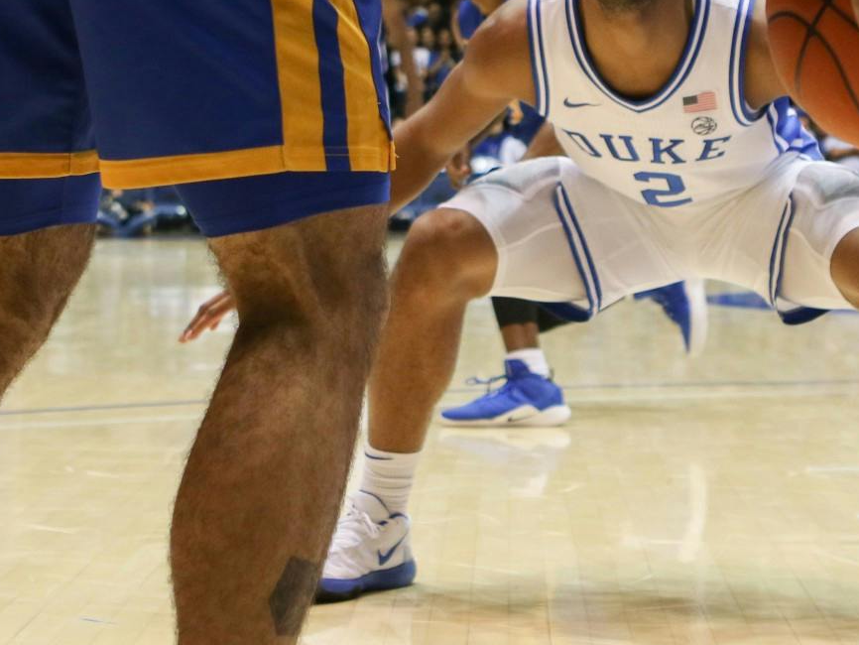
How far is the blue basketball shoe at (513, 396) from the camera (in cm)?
576.2
